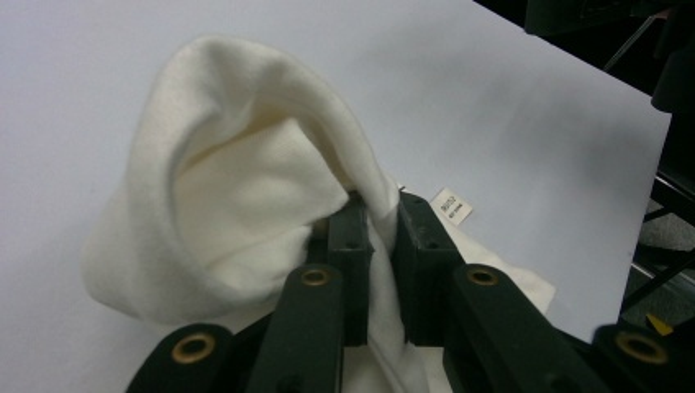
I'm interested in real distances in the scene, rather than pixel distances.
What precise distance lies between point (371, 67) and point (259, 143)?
213mm

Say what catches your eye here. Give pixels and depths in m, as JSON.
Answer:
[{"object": "cloth", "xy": [238, 180], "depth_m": 0.097}, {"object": "small label", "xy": [451, 207], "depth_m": 0.223}]

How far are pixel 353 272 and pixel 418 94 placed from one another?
23.0cm

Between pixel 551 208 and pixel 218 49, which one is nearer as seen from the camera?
pixel 218 49

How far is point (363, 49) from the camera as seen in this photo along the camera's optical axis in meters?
0.30

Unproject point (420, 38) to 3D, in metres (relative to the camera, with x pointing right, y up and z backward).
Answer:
(0.067, 0.145, -0.323)

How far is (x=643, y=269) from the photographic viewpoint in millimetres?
1094

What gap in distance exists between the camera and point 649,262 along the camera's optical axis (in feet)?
3.61

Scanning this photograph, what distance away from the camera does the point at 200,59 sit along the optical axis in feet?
0.27

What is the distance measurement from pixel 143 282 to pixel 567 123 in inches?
12.98

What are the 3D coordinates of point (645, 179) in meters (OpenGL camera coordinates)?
(0.237, 0.014, -0.280)

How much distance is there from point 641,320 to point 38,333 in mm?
1382

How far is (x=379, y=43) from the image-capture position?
30.6 cm

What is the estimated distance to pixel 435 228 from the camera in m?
0.09

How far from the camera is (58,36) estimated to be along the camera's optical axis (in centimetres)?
23.5

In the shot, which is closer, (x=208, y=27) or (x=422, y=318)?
(x=422, y=318)

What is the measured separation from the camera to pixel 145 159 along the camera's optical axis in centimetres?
8.0

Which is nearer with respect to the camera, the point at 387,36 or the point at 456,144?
the point at 456,144
